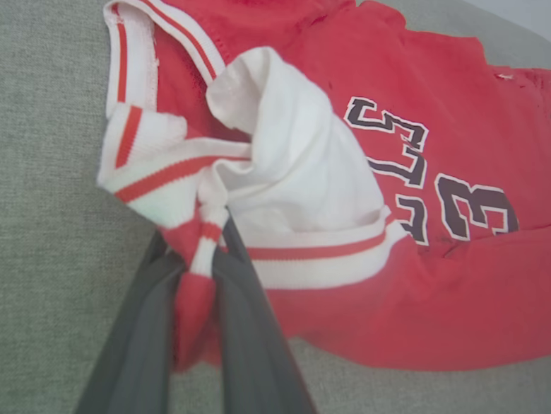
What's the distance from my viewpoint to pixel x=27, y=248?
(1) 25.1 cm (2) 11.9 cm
(2) 11.9 cm
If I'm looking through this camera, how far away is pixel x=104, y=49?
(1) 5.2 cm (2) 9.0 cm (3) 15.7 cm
(3) 15.7 cm
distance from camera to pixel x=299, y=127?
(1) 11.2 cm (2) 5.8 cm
(1) 11.2 cm
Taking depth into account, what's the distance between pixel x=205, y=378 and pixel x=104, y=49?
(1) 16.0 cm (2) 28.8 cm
(1) 16.0 cm
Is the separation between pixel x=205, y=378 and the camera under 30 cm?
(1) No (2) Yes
(2) Yes
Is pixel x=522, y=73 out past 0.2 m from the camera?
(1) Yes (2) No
(1) Yes
